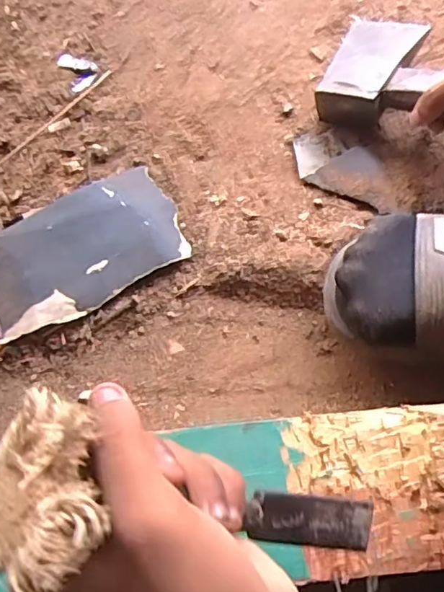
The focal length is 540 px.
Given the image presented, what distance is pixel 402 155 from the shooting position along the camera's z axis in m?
0.474

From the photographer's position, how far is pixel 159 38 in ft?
1.688

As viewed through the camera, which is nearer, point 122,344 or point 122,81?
point 122,344

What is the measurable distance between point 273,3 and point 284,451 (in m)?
0.431

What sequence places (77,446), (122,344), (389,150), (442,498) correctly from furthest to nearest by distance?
1. (389,150)
2. (122,344)
3. (442,498)
4. (77,446)

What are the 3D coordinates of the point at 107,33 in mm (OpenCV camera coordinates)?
(-111, -252, 521)

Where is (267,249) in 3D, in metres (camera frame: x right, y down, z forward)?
(0.035, -0.037, 0.427)

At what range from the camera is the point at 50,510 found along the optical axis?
161mm

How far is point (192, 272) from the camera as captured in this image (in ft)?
1.425

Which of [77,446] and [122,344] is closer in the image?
[77,446]

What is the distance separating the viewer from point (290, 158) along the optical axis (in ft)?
1.549

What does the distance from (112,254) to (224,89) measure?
0.628ft

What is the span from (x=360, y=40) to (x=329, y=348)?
11.12 inches

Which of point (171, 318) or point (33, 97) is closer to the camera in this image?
point (171, 318)

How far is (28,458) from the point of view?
16.8 cm

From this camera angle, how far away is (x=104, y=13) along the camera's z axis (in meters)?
0.528

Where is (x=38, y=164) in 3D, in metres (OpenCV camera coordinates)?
(-0.160, -0.115, 0.471)

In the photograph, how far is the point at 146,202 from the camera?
17.71 inches

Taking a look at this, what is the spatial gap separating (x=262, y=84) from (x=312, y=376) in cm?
27.1

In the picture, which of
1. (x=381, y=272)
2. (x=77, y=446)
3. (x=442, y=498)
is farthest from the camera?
(x=381, y=272)

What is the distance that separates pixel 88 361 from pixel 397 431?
227 millimetres

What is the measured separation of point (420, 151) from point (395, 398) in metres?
0.218

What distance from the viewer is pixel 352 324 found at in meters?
0.380
